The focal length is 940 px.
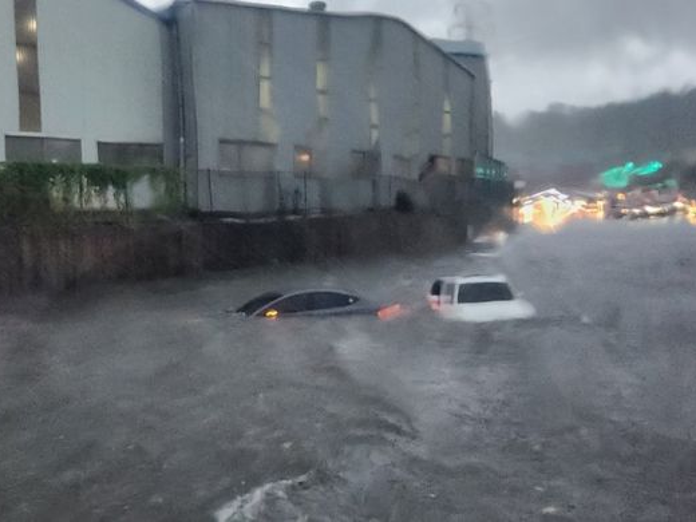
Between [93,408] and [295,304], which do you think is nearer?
[93,408]

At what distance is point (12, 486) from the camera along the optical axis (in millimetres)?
8998

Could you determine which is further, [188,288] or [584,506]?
[188,288]

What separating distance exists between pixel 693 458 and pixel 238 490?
4.58 m

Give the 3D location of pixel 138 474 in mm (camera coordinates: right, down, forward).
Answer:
(-2029, 2072, 9263)

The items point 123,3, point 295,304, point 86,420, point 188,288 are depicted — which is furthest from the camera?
point 123,3

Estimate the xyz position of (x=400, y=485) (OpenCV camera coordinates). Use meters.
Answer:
(0.49, 2.08, 8.74)

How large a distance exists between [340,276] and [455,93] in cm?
2640

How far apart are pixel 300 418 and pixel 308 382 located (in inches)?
87.4

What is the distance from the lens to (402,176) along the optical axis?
145 ft

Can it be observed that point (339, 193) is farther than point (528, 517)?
Yes

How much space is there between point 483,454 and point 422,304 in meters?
10.7

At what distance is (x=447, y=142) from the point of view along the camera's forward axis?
51.8 meters

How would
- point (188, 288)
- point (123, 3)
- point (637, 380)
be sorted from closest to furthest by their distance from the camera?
point (637, 380) → point (188, 288) → point (123, 3)

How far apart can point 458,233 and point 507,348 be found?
107ft

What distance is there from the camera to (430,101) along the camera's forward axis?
157 ft

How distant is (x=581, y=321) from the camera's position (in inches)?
814

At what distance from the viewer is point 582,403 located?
39.9 feet

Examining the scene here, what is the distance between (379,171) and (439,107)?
33.7ft

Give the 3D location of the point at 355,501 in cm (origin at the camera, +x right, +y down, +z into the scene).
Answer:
(7, 211, 829)

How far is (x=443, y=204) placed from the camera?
48422 millimetres

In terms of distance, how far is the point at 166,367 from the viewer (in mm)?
15229

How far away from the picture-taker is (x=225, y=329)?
18.4 meters
